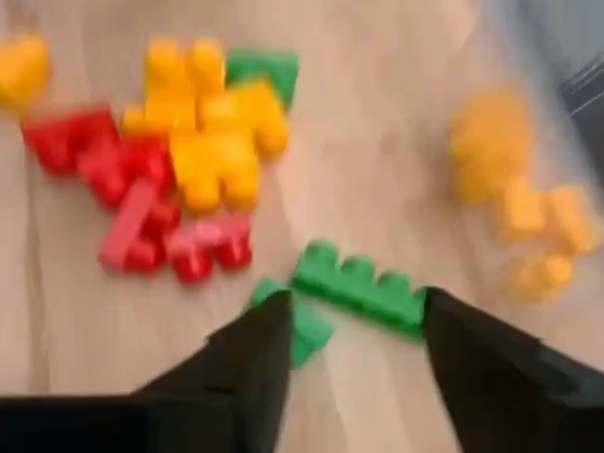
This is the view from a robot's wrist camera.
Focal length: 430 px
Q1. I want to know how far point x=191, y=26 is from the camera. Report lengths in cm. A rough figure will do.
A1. Its depth is about 42 centimetres.

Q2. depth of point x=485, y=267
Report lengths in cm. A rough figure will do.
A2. The depth is 36 centimetres.

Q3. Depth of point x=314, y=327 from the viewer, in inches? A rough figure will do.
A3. Its depth is about 12 inches.

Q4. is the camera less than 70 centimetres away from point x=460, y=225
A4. Yes

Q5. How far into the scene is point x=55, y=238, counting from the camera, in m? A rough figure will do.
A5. Looks like 0.33 metres.

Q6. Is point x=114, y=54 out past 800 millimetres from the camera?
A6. No

